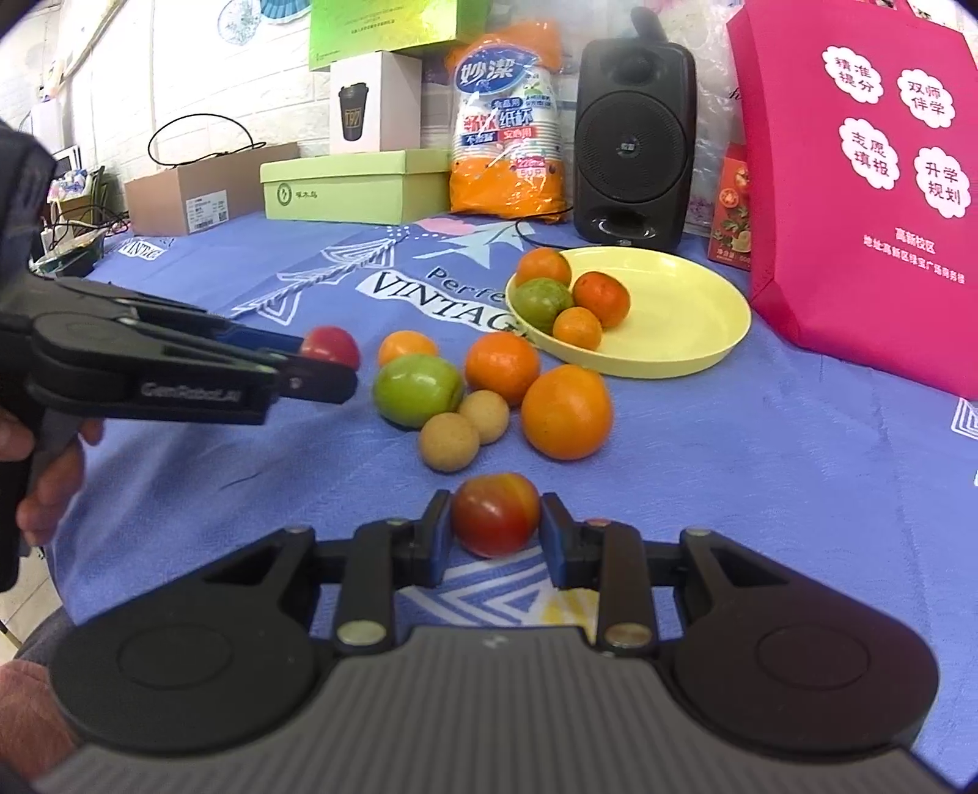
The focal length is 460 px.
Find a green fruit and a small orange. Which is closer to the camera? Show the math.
Green fruit: pixel (415, 387), depth: about 21.0 cm
Small orange: pixel (575, 326), depth: about 27.1 cm
Depths: 21.0 < 27.1
Closer: green fruit
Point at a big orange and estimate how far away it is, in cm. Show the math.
Position in the image: (568, 411)
Endpoints: (525, 435), (609, 393)
Apparent span = sqrt((609 - 525)^2 + (435 - 393)^2) = 94 px
Actual span: about 4.2 cm
Depth = focal length * actual span / apparent span = 460 * 4.2 / 94 = 20.6 cm
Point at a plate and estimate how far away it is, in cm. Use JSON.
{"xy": [687, 318], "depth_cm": 32.3}
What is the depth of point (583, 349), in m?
0.262
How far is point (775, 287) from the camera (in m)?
0.278
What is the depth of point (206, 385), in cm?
11.9
